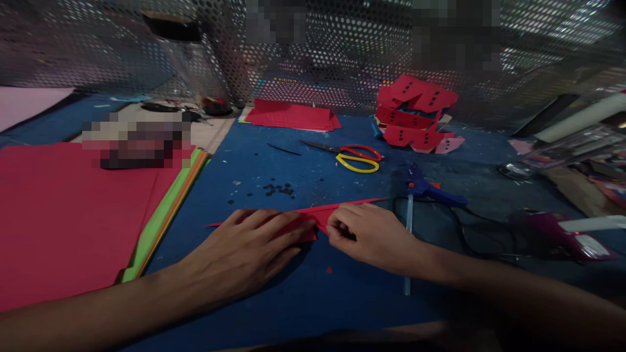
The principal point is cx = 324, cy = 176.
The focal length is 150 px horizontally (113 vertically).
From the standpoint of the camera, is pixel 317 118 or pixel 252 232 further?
pixel 317 118

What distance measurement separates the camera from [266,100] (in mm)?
436

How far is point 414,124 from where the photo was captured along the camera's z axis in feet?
1.26

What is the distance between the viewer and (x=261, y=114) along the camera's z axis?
0.41 m

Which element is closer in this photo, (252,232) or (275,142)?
(252,232)

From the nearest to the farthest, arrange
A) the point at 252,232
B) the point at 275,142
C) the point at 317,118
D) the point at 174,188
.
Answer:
the point at 252,232, the point at 174,188, the point at 275,142, the point at 317,118

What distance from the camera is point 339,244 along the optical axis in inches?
7.62

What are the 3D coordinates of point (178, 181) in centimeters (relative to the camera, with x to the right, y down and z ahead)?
(-24.2, 1.0, 25.4)

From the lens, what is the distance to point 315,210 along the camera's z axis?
0.25 metres

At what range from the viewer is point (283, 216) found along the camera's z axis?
193 millimetres

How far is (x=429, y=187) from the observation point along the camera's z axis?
29.9cm

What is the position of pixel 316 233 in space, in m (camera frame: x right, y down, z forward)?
(-0.013, 0.112, 0.229)

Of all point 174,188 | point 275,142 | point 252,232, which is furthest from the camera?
point 275,142

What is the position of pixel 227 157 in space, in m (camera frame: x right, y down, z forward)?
(-0.193, -0.051, 0.303)

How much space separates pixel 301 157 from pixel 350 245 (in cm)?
23.6

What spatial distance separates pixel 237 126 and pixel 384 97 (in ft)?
1.23

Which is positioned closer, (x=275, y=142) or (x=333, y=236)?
(x=333, y=236)

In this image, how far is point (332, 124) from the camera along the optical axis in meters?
0.43

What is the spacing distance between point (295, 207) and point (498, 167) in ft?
1.84

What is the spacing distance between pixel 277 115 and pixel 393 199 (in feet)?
1.32

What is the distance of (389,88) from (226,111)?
41.3 cm

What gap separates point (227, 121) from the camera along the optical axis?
15.27 inches

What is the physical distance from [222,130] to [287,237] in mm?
360
